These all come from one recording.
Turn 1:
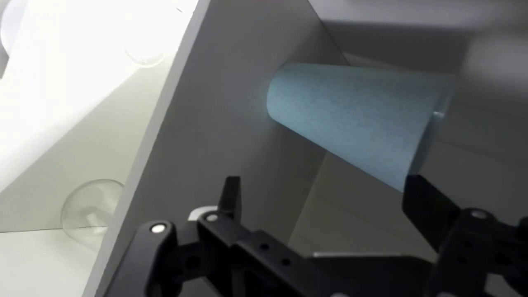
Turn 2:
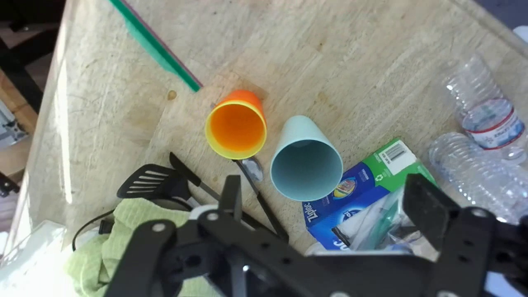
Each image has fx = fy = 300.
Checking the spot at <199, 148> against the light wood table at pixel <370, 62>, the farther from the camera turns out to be the spot at <199, 148>.
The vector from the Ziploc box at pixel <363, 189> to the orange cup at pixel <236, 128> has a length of 20.5 centimetres.
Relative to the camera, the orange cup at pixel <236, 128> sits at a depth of 44.5 centimetres.
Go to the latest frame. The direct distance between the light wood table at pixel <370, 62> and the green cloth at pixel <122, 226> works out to 49.6 centimetres.
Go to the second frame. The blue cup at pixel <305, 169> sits 43.3 centimetres from the camera.
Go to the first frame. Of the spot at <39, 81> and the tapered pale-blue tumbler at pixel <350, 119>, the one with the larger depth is the spot at <39, 81>.
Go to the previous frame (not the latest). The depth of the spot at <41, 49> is 33.0 centimetres.
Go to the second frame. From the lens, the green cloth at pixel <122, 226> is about 54.0 centimetres away.
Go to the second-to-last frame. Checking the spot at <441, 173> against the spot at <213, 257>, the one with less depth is the spot at <213, 257>.
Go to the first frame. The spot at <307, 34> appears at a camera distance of 28.0 centimetres.
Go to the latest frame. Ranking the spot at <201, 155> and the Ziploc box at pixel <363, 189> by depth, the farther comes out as the spot at <201, 155>.
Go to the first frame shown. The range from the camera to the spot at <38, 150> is 36.5 centimetres.
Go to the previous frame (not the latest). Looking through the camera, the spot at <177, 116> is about 19.3 centimetres away.
